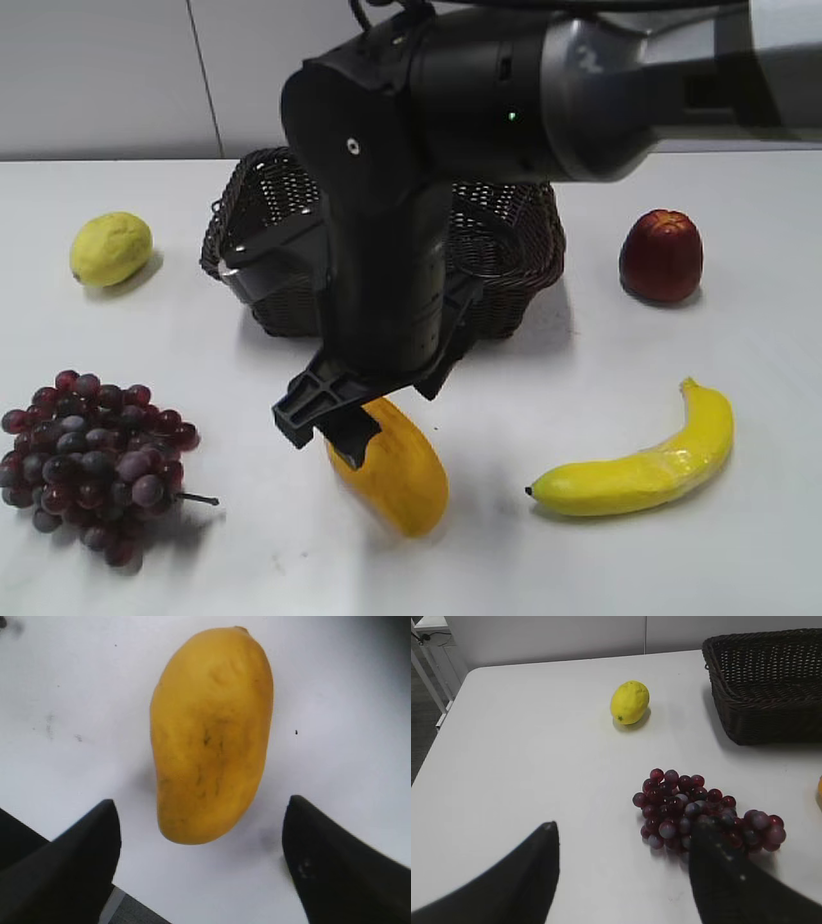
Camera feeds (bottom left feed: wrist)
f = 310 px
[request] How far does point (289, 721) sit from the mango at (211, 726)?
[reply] about 7.2 cm
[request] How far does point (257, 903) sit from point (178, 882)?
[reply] about 6.3 cm
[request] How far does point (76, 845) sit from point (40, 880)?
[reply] about 1.6 cm
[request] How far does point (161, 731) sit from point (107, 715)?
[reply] about 5.7 cm
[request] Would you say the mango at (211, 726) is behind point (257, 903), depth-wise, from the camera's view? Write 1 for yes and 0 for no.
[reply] 0
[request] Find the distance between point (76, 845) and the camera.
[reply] about 8.6 cm
